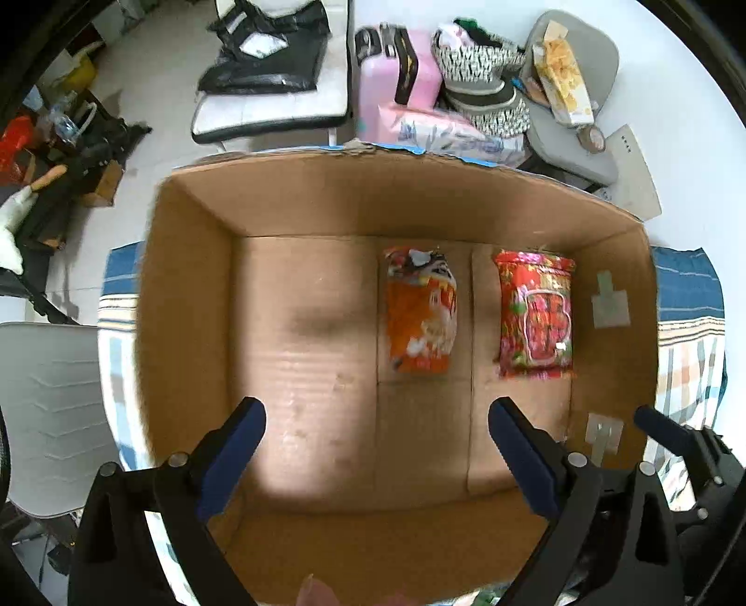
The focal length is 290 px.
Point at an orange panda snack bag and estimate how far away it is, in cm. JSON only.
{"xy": [421, 311], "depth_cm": 17.6}
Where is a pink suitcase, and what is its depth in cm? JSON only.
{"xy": [397, 70], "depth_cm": 52.3}
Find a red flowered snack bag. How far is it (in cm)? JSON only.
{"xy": [535, 313], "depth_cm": 20.1}
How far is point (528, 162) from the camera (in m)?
0.71
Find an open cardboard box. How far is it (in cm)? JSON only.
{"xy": [299, 219], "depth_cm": 18.2}
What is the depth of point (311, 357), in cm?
20.7
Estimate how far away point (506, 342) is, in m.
0.21
